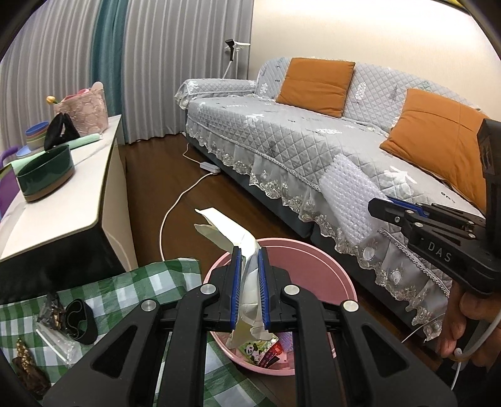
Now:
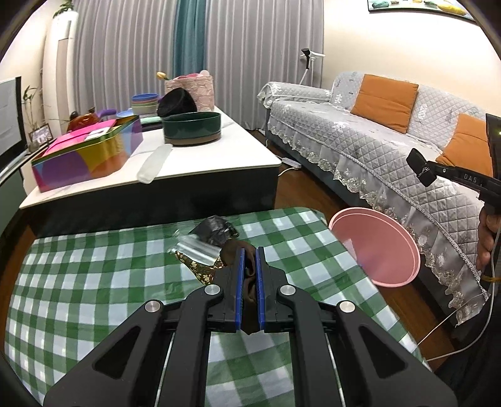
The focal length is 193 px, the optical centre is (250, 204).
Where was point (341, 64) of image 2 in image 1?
[268, 52]
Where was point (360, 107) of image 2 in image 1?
[286, 94]
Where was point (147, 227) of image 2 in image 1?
[21, 302]
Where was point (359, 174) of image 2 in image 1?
[279, 176]
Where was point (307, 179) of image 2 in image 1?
[227, 184]
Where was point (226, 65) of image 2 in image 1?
[144, 67]
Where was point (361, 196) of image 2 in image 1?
[283, 203]
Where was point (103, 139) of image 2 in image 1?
out of view
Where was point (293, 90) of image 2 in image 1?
[212, 86]
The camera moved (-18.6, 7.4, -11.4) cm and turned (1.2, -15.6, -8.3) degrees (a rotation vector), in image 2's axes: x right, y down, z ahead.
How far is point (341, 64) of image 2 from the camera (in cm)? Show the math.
Same point in image 1: (268, 52)
Lens distortion: too large to triangulate
Estimated depth ≈ 152.4 cm
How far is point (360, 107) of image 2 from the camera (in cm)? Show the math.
Same point in image 1: (286, 94)
Lens distortion: too large to triangulate
Estimated depth ≈ 117.5 cm
